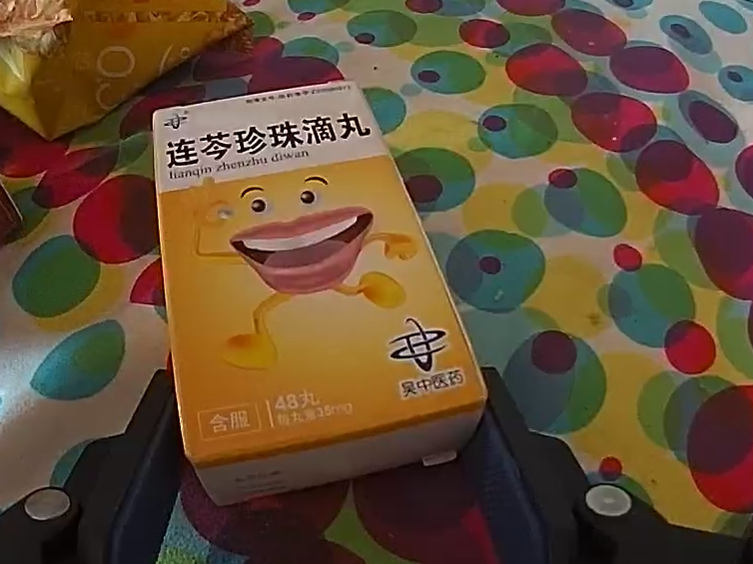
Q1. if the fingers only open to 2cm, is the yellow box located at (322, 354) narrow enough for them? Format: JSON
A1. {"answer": false}

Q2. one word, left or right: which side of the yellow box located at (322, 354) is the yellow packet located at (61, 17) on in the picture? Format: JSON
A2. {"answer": "left"}

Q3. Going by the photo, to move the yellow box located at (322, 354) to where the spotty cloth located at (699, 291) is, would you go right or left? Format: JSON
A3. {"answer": "right"}

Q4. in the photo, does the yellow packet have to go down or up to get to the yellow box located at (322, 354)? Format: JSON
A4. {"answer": "down"}

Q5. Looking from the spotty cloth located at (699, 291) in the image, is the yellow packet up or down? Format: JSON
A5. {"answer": "up"}

